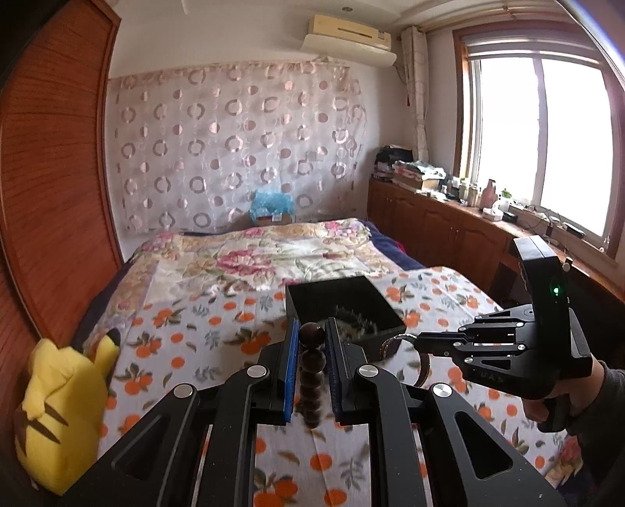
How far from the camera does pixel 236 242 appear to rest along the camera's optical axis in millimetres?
1302

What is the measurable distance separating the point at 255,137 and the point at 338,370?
208.1 centimetres

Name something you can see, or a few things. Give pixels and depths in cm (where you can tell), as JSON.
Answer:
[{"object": "wooden wardrobe", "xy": [50, 175]}, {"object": "brown wooden bead bracelet", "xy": [311, 374]}, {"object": "bangle", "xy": [395, 343]}, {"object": "yellow plush toy", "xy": [59, 409]}, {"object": "black box", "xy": [305, 298], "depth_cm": 35.4}, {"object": "floral quilt", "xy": [253, 249], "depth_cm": 125.2}]

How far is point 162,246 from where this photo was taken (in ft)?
3.759

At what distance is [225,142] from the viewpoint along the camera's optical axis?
5.588ft

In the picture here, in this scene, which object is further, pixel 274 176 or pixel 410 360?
pixel 274 176

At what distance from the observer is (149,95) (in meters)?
1.251

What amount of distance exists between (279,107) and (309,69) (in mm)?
472

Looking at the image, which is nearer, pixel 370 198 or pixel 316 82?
pixel 316 82

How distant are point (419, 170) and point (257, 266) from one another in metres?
1.372

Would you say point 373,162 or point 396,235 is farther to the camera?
point 373,162

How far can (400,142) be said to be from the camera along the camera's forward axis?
2115mm

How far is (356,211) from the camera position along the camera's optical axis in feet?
7.678

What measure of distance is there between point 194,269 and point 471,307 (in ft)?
3.567

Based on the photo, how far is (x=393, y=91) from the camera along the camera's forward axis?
1855 millimetres

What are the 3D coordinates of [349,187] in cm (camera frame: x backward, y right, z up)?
(-219.4, 36.2, 75.4)

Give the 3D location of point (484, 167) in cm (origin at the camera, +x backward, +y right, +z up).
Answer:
(-152.7, 146.4, 84.0)

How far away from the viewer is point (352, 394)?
0.072 meters
